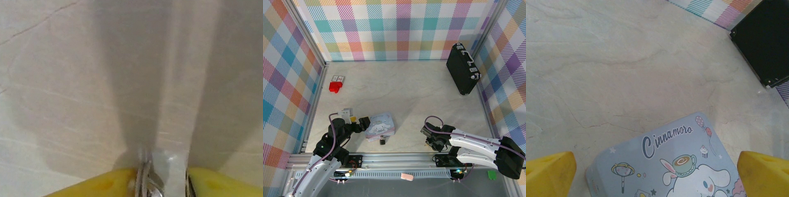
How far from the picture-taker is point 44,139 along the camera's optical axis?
0.321 ft

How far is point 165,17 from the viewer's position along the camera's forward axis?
0.239 feet

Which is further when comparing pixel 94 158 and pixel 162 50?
pixel 94 158

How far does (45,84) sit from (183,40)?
3.9 centimetres

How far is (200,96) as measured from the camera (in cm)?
8.2

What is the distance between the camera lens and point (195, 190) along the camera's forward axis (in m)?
0.077

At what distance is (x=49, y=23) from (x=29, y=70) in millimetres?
15

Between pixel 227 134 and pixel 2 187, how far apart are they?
7.4cm

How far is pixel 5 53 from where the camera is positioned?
8.6cm

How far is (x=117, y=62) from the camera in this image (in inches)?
3.19

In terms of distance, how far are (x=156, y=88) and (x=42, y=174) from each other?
48mm

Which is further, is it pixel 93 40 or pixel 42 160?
pixel 42 160

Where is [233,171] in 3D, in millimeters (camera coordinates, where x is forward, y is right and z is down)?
(92, 29, 21)

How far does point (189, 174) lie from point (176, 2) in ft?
0.144

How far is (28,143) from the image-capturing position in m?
0.100

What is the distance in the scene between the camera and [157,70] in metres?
0.080

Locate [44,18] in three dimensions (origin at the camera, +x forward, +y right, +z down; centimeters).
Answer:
(7.9, -2.1, -1.9)

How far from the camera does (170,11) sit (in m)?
0.072

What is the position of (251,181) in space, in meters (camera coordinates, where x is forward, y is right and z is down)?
(0.092, 0.034, 0.023)

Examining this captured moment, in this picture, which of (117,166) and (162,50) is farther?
(117,166)
